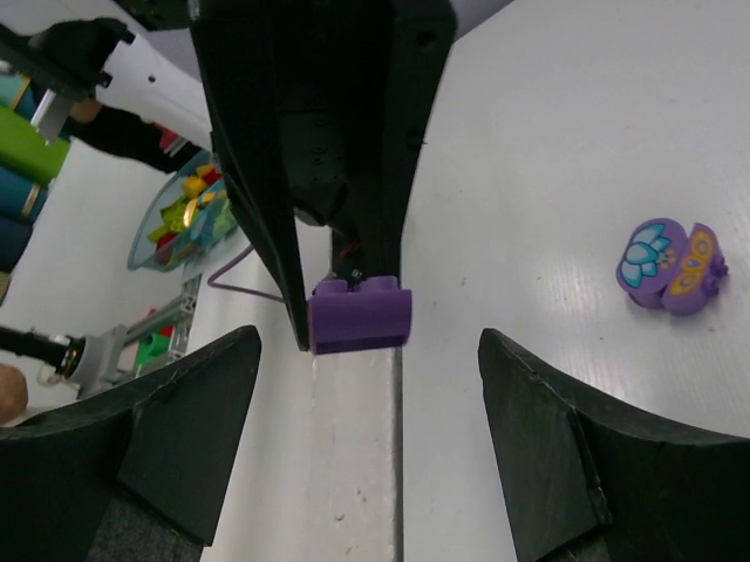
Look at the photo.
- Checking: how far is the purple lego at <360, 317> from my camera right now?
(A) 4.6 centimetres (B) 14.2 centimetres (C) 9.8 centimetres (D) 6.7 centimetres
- (B) 14.2 centimetres
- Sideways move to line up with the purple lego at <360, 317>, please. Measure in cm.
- left 0.2 centimetres
